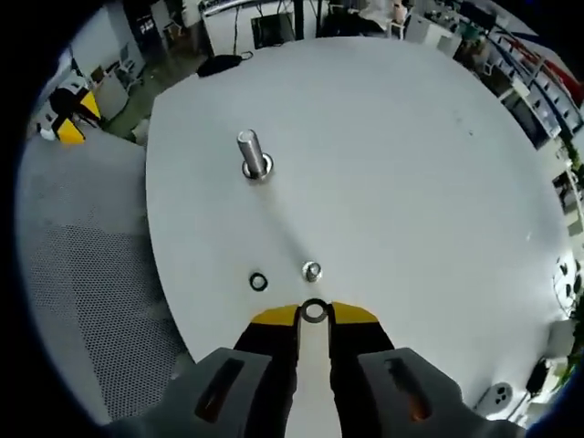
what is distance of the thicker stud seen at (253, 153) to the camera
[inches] 6.9
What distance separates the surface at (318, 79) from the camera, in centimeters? 29.6
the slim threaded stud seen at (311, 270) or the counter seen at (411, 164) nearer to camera slim threaded stud
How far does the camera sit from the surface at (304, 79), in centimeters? 29.5
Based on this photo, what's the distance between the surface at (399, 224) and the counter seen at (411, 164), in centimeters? 9.4
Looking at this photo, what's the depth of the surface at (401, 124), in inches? 10.2
